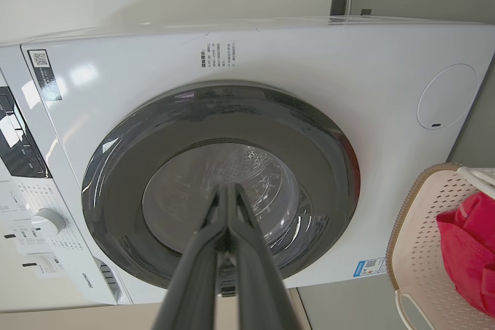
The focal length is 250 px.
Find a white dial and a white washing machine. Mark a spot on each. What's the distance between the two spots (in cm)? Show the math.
White dial: pixel (47, 221), depth ≈ 47.8 cm
White washing machine: pixel (304, 107), depth ≈ 35.6 cm
Offset across the image ≈ 49.9 cm
Depth offset = 47.8 - 35.6 = 12.2 cm
Straight-line distance = √(offset across the image² + depth offset²) = √(49.9² + 12.2²) = 51.4 cm
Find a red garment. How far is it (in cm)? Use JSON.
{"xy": [492, 241], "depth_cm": 36.2}
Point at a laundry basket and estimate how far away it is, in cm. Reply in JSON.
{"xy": [447, 182], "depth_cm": 40.0}
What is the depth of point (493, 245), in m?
0.359
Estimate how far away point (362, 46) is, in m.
0.362
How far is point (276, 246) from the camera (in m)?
0.546
